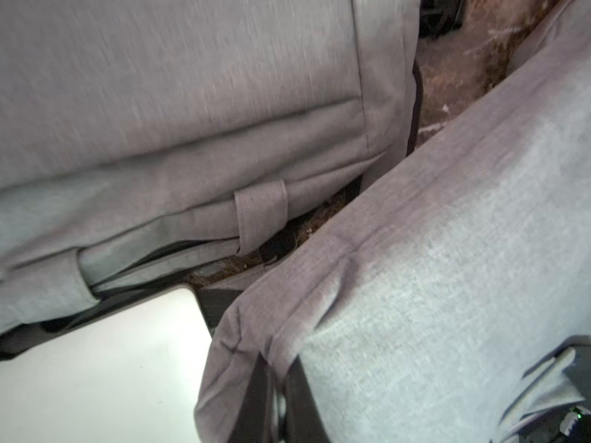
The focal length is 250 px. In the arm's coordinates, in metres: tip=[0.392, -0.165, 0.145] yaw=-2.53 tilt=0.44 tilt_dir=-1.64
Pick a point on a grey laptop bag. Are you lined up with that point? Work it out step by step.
Grey laptop bag: at (468, 230)
Where the gripper would land: (238, 263)
Error right in the picture ≈ 0.069 m
Error up in the picture ≈ 0.047 m
Picture right, in the arm's axes = (cos(yaw), sin(yaw)) = (cos(-2.53), sin(-2.53)) = (-0.819, -0.574)
Picture up, in the arm's axes = (-sin(yaw), cos(yaw)) = (0.574, -0.819)
Move = error right × picture right + error up × picture up = 0.069 × (-0.819, -0.574) + 0.047 × (0.574, -0.819) = (-0.030, -0.078) m
Goal = tip + move = (0.392, -0.165) + (-0.030, -0.078) = (0.362, -0.243) m
Length of the move = √((-0.030)² + (-0.078)²) = 0.084 m
Lined up (within 0.02 m)? 0.084 ≥ 0.02, so no
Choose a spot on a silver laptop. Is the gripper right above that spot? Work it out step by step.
Silver laptop: at (84, 364)
Where the gripper would land: (238, 263)
Error right in the picture ≈ -0.112 m
Error up in the picture ≈ -0.056 m
Picture right, in the arm's axes = (cos(yaw), sin(yaw)) = (cos(-2.53), sin(-2.53)) = (-0.819, -0.574)
Picture up, in the arm's axes = (-sin(yaw), cos(yaw)) = (0.574, -0.819)
Move = error right × picture right + error up × picture up = -0.112 × (-0.819, -0.574) + (-0.056) × (0.574, -0.819) = (0.060, 0.110) m
Goal = tip + move = (0.392, -0.165) + (0.060, 0.110) = (0.452, -0.055) m
Length of the move = √(0.060² + 0.110²) = 0.125 m
Lined up (within 0.02 m)? 0.125 ≥ 0.02, so no
